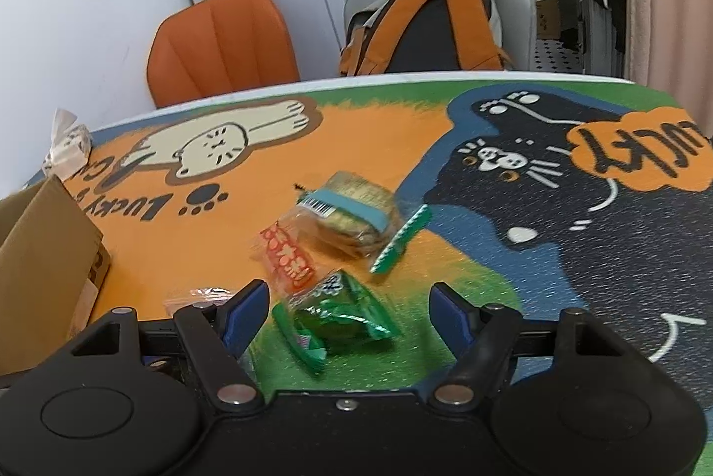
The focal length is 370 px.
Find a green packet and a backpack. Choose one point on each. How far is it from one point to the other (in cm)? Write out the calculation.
Green packet: pixel (340, 316), depth ≈ 15.8 cm
Backpack: pixel (428, 26), depth ≈ 63.3 cm
Offset in the image plane ≈ 40.5 cm
Depth offset = 63.3 - 15.8 = 47.5 cm
Total distance = √(offset in the image plane² + depth offset²) = √(40.5² + 47.5²) = 62.4 cm
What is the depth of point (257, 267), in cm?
24.3
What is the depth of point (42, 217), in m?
0.209
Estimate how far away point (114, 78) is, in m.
0.897
